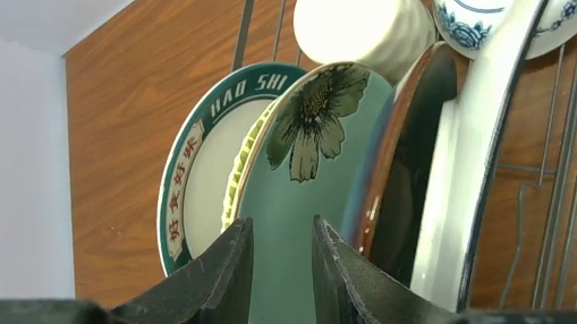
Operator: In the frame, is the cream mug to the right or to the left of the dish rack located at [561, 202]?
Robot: left
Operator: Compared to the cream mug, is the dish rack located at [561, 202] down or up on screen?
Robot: down
